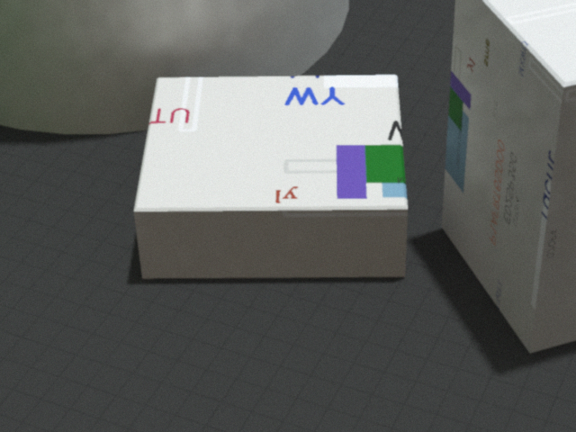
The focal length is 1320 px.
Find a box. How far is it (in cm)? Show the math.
Pixel: (273, 178)
Opposite edges: (139, 178), (404, 176)
Span in the image = √((404 - 139)² + (178 - 176)²) = 265 px
Real span ≈ 8.3 cm
Distance = focal length · real span / span in the image = 1320 · 8.3 / 265 = 41.3 cm
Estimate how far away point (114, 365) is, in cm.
39.3
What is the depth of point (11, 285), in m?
0.422
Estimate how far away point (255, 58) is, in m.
0.488
